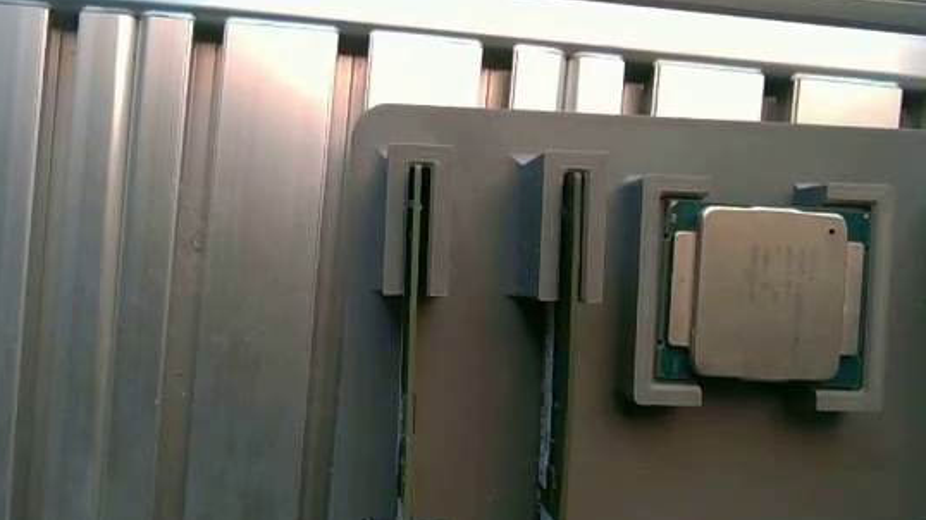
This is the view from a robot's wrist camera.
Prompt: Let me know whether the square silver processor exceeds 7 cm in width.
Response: No.

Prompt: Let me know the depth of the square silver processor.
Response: The square silver processor has a depth from the camera of 16.7 cm.

